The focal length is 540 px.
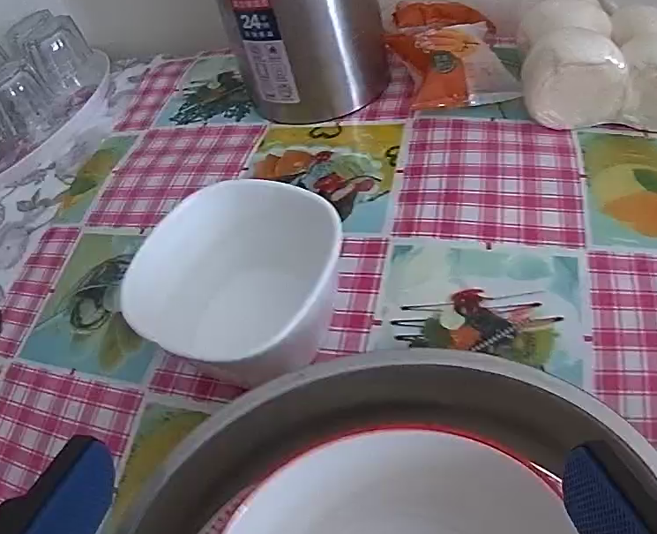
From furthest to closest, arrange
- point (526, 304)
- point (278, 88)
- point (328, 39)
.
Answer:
1. point (278, 88)
2. point (328, 39)
3. point (526, 304)

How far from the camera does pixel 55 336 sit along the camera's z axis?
13.50 inches

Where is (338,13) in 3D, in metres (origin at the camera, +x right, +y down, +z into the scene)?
(0.007, -0.188, 0.373)

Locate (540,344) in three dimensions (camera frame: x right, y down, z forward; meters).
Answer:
(0.113, 0.041, 0.272)

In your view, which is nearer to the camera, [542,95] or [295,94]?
[542,95]

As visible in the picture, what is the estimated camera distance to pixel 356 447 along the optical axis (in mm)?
156

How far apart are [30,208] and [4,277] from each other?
0.08 metres

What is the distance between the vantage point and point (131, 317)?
0.26m

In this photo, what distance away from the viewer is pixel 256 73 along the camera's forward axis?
1.353 ft

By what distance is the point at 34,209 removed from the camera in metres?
0.45

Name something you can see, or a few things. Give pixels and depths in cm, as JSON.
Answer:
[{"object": "metal pan", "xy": [166, 507], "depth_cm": 19.2}, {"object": "label", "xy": [260, 48], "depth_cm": 38.8}]

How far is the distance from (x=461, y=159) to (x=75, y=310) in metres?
0.29

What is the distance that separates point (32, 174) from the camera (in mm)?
489

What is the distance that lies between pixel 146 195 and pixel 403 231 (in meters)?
0.21

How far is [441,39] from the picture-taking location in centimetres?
40.1

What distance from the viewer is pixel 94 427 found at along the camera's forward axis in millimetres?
292

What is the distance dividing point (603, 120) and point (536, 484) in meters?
0.31
